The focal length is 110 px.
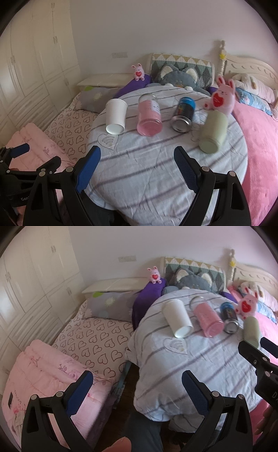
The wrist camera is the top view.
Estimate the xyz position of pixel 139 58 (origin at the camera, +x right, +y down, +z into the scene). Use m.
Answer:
(0.041, -0.785, 1.236)

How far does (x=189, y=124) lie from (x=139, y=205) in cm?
23.0

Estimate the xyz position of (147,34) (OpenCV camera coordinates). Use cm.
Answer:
(12.8, -100.7, 97.6)

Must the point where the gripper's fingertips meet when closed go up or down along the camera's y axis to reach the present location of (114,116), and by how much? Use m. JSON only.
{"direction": "up", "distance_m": 0.044}

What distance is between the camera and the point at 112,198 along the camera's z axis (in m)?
0.179

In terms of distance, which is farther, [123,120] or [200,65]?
[200,65]

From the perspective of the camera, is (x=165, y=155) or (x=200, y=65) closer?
(x=165, y=155)

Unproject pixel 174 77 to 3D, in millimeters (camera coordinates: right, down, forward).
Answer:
(343, -384, 883)

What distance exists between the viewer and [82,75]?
182.5 cm

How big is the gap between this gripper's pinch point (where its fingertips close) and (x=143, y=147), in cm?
14.4

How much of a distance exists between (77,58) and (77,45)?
0.879 ft

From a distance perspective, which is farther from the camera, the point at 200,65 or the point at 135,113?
the point at 200,65

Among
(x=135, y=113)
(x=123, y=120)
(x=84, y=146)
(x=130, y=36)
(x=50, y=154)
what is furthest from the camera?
(x=130, y=36)

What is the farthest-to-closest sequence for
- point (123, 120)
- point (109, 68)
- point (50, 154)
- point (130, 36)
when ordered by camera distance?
1. point (109, 68)
2. point (130, 36)
3. point (50, 154)
4. point (123, 120)

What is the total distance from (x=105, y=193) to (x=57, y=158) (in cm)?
13.6

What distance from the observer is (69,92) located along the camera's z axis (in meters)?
1.654

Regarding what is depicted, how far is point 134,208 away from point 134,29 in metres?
1.522

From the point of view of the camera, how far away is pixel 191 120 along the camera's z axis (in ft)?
0.881

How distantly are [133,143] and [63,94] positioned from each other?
6.141 ft

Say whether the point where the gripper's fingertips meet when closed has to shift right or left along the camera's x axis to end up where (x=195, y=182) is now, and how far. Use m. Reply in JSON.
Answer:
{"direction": "right", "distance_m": 0.044}

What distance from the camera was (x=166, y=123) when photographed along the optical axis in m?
0.329

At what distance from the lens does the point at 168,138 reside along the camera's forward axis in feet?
0.936

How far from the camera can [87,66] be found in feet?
5.354

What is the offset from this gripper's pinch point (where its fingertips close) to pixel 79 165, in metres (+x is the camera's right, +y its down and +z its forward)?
(-0.050, 0.003, -0.052)

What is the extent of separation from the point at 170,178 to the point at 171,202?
56 mm

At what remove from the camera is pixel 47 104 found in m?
1.272

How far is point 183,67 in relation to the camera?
91.0cm
